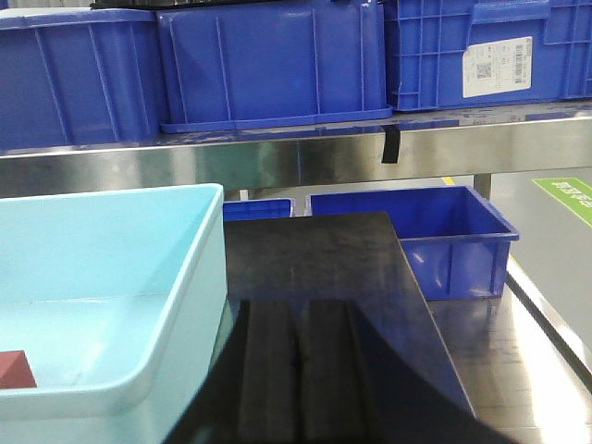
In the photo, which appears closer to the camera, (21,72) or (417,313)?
(417,313)

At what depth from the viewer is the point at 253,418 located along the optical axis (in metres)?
0.075

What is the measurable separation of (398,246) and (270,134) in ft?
0.713

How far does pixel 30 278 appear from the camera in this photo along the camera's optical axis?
16.49 inches

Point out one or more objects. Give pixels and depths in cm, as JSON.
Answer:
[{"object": "red cube", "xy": [14, 368], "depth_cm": 28.1}, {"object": "pale turquoise tub", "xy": [111, 392], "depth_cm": 18.3}]

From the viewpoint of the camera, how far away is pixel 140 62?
2.042ft

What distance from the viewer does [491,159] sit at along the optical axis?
0.539 metres

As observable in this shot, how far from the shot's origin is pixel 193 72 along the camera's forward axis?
2.270 feet

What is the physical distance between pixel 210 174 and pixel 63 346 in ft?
0.824

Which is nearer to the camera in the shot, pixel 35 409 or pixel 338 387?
pixel 338 387

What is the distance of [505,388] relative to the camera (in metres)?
0.852

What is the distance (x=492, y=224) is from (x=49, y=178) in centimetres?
97.3

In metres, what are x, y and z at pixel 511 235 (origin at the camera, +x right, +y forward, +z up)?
(0.488, 1.044, -0.063)

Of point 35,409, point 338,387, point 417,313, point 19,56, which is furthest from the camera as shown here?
point 19,56

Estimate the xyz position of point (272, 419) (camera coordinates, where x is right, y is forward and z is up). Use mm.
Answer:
(-4, 75, -34)

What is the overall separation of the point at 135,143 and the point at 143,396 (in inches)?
17.62

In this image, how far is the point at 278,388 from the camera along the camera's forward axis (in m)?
0.082

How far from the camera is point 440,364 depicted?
31.8cm
